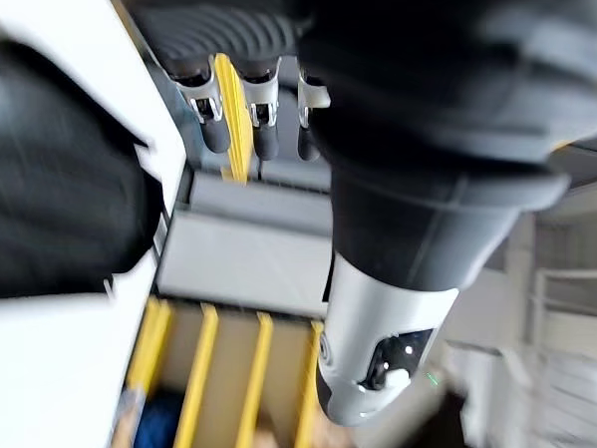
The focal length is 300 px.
<question>From the camera, how far is the spot at x=52, y=324? Give it in millimetres.</question>
<answer>around 231 mm</answer>
<question>From the camera, how far is the spot at x=21, y=35? Give it in millimetres.</question>
<answer>around 169 mm</answer>
<question>From the camera, how far is the spot at x=32, y=90? Give it in millimetres.</question>
<answer>around 186 mm</answer>
<question>From the camera, how far is the spot at x=392, y=390? Give it in millimetres.</question>
<answer>around 118 mm</answer>
<question>From the camera, how far is the spot at x=459, y=236? Give it in millimetres.</question>
<answer>around 65 mm</answer>
<question>From the camera, how far is the spot at x=365, y=292? Give it in millimetres.</question>
<answer>around 84 mm</answer>
